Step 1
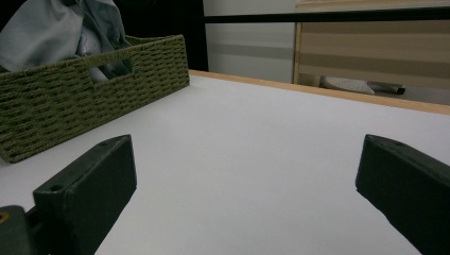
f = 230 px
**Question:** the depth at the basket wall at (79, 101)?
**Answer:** 38 cm.

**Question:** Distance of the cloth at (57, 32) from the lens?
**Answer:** 35 cm.

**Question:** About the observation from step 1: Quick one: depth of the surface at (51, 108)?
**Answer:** 35 cm.

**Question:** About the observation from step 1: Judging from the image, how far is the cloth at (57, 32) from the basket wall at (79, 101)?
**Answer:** 11 cm.

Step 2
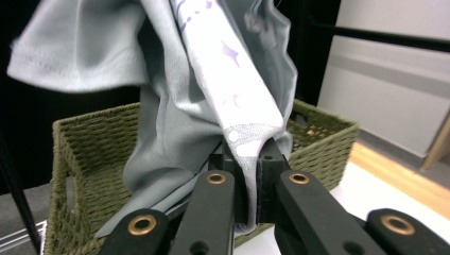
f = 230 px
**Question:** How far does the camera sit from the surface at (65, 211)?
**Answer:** 24 cm.

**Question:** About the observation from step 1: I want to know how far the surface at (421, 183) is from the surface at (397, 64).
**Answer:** 146 cm.

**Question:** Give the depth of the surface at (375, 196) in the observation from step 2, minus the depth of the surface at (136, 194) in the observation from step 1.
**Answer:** 10 cm.

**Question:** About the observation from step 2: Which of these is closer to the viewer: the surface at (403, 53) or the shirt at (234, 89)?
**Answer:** The shirt at (234, 89).

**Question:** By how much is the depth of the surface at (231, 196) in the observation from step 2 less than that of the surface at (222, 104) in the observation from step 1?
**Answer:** 39 cm.

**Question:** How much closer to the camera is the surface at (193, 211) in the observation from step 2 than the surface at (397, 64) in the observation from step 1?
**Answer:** 115 cm.

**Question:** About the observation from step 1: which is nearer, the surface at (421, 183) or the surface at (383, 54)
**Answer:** The surface at (421, 183).

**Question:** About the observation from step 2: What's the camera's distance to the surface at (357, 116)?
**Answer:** 147 cm.

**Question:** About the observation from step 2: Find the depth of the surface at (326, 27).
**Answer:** 120 cm.

